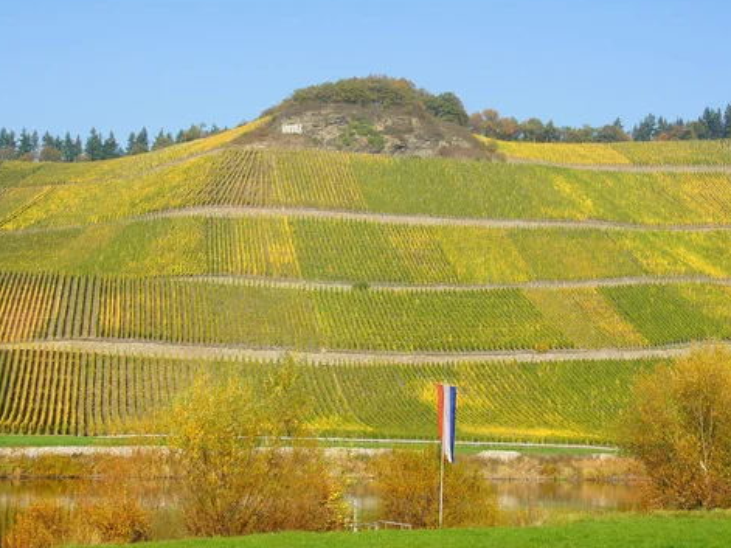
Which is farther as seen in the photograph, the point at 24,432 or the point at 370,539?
the point at 24,432

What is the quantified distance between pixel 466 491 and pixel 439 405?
184 inches

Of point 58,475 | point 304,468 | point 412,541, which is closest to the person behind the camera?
point 412,541

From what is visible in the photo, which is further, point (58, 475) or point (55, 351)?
point (55, 351)

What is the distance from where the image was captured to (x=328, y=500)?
3568cm

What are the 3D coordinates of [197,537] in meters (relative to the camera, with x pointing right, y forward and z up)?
(-4.36, 31.27, -6.86)

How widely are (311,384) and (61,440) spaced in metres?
22.5

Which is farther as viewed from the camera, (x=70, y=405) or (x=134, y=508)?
(x=70, y=405)

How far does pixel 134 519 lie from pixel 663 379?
2101 cm

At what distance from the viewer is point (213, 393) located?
34.8 metres

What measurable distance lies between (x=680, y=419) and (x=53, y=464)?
93.7ft

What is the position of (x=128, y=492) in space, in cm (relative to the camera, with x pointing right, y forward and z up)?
(-683, 3457, -630)

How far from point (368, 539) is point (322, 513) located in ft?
21.3

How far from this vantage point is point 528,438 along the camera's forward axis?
70.4 metres

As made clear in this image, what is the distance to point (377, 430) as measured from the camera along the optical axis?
6976 centimetres

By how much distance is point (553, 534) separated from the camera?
95.7ft

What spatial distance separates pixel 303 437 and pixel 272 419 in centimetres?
129

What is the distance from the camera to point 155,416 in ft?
121

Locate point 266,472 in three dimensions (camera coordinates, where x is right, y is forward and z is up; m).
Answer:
(-2.78, 33.75, -5.57)

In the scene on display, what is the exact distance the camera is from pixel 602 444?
2811 inches

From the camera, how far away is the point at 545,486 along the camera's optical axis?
59.9 m

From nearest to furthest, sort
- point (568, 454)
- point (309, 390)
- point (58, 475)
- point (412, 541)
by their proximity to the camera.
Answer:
point (412, 541)
point (58, 475)
point (568, 454)
point (309, 390)

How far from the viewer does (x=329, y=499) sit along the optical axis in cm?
3568
